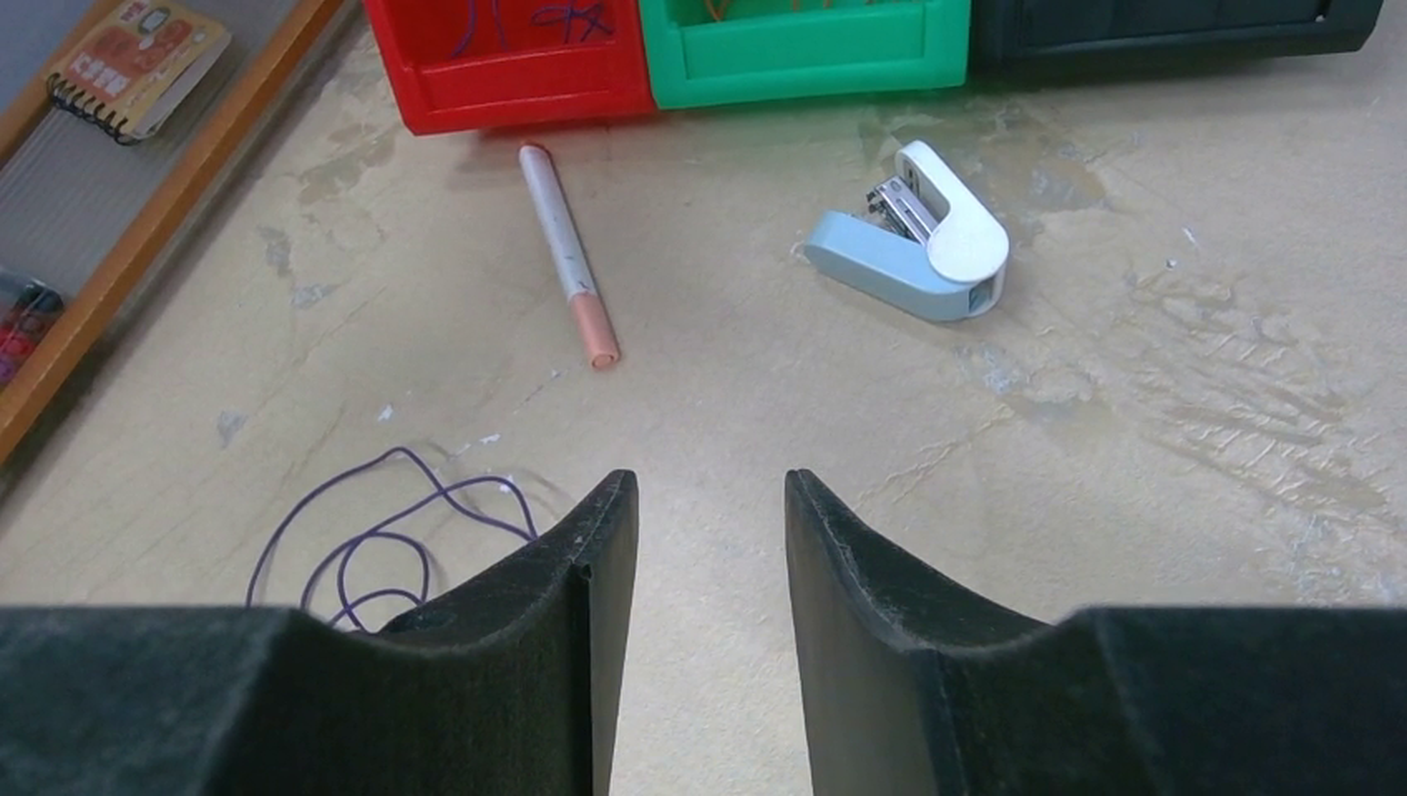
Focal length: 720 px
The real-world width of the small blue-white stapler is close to 2 inches.
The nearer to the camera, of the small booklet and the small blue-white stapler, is the small blue-white stapler.
